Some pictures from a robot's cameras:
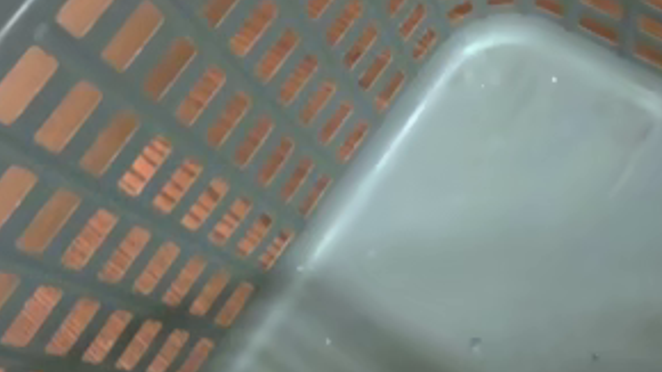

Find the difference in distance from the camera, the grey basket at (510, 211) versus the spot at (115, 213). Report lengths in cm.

7.0 cm.

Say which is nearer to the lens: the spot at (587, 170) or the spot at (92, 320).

The spot at (92, 320).

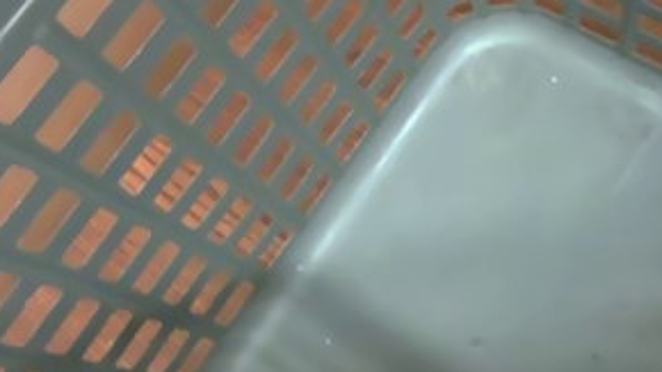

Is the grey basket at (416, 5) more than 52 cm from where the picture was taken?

No.

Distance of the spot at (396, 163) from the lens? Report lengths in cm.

37.6 cm.

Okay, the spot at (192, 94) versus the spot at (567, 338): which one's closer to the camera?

The spot at (192, 94).

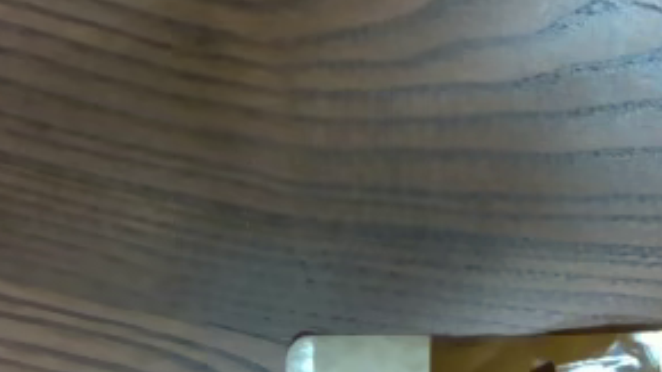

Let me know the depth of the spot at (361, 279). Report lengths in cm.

22.1 cm.

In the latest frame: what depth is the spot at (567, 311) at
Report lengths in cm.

21.3 cm.

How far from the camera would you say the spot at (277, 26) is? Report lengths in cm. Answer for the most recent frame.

20.6 cm.

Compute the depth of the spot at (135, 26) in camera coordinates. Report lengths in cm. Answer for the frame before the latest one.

24.8 cm.

